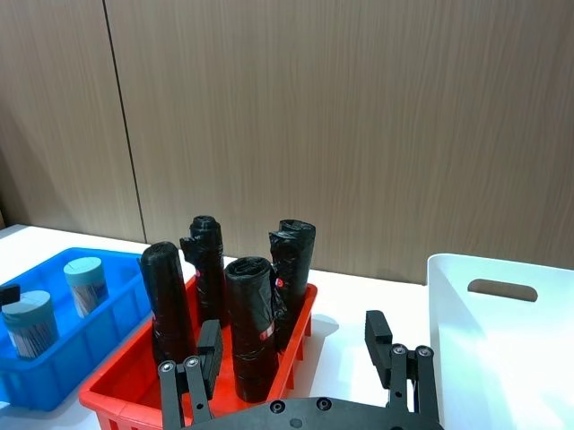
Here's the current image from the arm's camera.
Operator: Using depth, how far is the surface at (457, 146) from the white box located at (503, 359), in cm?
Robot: approximately 29.3 cm
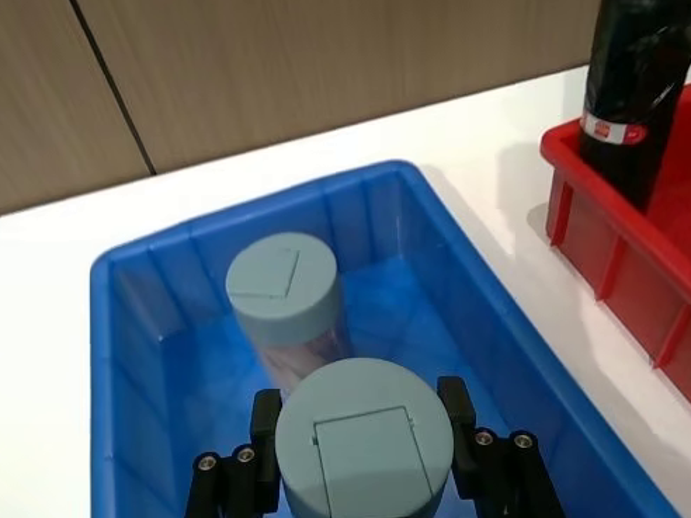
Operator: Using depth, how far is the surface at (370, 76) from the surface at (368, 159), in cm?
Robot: approximately 7.0 cm
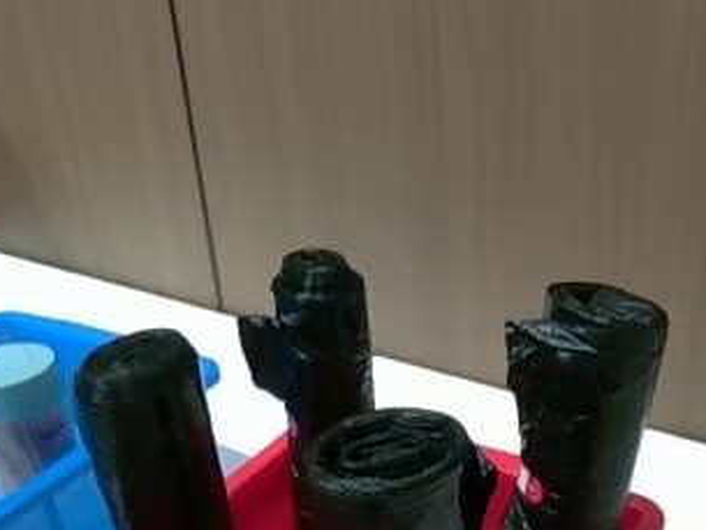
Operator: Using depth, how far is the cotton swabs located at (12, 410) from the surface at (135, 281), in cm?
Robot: approximately 32.1 cm
